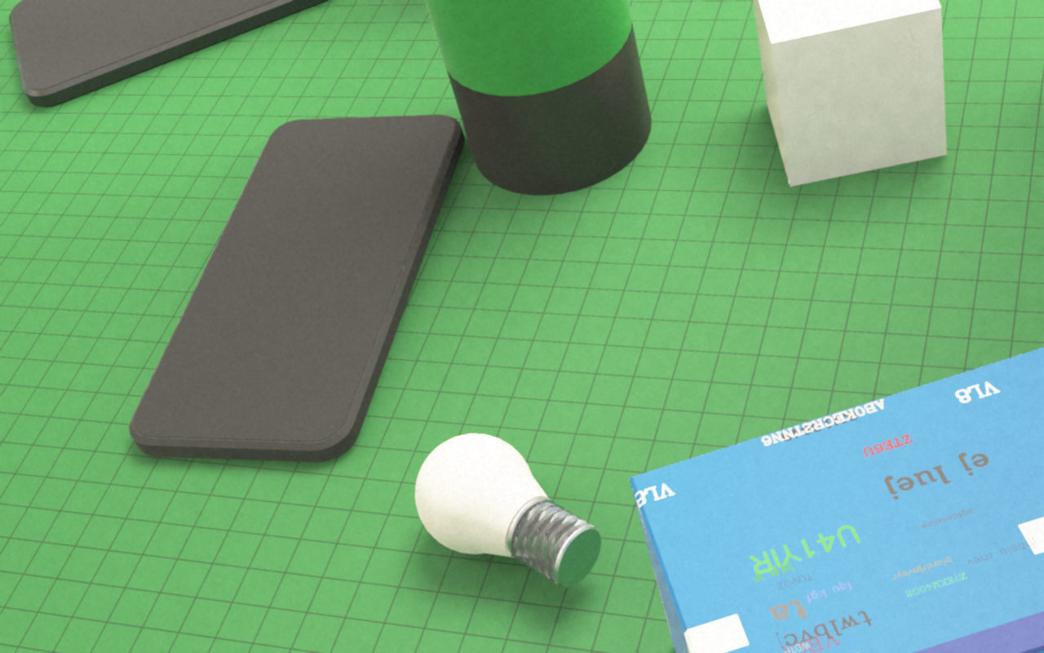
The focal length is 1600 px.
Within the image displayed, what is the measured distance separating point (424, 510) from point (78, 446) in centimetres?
13.0

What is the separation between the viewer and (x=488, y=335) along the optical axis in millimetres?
468

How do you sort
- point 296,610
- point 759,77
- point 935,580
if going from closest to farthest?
point 935,580 < point 296,610 < point 759,77

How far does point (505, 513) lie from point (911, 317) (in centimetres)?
12.9

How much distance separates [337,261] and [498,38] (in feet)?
0.281

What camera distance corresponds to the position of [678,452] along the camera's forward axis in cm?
42.2

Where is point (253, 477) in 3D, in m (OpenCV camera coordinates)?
(-0.075, 0.042, 0.448)

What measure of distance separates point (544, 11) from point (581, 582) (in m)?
0.165

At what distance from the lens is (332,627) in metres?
0.406

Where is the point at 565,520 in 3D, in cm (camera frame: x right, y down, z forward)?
(1.1, 4.7, 38.6)

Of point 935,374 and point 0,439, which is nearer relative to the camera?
point 935,374

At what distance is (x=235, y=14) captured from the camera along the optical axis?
60.7cm

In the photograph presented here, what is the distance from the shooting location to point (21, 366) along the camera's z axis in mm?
503

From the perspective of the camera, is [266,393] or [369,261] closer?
[266,393]

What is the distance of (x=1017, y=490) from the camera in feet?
1.025

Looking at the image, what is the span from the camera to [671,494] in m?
0.330

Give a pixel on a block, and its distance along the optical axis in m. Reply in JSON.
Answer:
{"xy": [852, 83], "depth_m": 0.459}

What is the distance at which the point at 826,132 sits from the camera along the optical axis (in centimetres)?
47.1

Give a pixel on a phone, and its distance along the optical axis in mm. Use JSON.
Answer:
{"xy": [302, 293], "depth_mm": 486}
